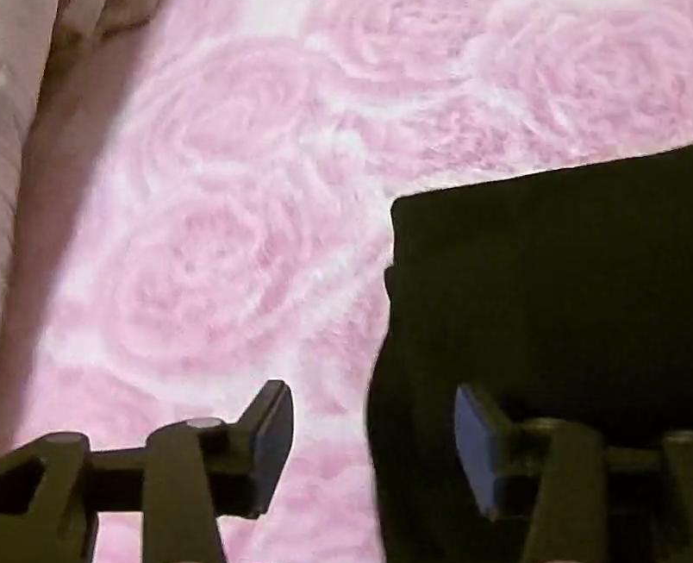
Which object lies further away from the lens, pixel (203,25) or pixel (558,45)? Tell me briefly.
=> Looks like pixel (203,25).
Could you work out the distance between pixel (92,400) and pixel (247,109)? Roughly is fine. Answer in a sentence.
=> That's roughly 182 millimetres.
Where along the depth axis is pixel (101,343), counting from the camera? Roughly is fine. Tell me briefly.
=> Depth: 331 millimetres.
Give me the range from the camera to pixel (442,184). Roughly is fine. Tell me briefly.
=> About 304 millimetres from the camera.
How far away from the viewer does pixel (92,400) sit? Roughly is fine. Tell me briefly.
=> Roughly 318 millimetres.
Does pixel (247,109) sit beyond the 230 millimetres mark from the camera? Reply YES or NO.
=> YES
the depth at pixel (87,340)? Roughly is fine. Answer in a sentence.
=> Pixel (87,340) sits about 334 millimetres away.
